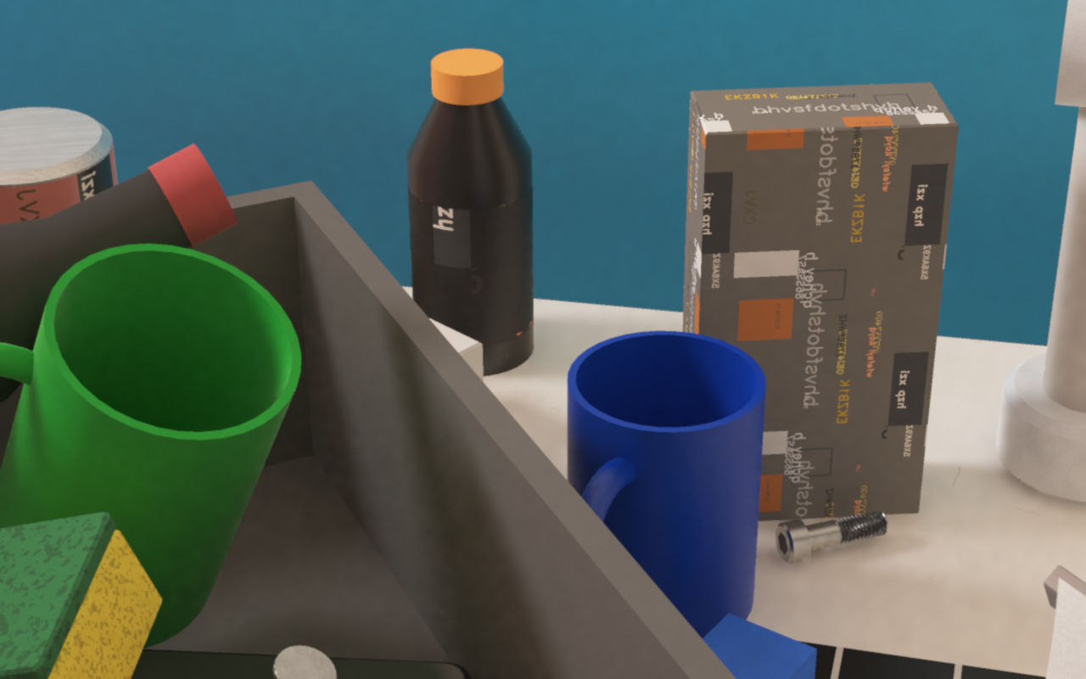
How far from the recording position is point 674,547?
698mm

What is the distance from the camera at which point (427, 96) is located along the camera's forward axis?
42.62 inches

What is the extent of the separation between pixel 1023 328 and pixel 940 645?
0.390m

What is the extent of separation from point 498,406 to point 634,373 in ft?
0.369

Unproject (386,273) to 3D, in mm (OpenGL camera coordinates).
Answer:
(-55, 23, -716)

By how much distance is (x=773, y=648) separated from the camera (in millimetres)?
668

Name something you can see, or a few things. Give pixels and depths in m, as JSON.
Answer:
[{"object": "bolt", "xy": [826, 534], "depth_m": 0.765}, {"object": "bottle", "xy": [473, 210], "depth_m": 0.848}]

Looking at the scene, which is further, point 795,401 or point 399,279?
point 399,279

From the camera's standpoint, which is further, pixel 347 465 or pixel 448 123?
pixel 448 123

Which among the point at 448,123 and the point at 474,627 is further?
the point at 448,123

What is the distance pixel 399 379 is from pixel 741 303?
5.23 inches

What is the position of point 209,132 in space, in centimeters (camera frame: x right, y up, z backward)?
(-18.4, 11.4, -112.0)

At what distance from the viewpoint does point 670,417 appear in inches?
29.50

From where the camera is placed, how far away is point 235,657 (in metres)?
0.655

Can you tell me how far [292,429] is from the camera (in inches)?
32.23

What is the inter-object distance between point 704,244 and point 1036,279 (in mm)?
390

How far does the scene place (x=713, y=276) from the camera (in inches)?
28.93

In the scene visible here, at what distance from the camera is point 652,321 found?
3.055 feet
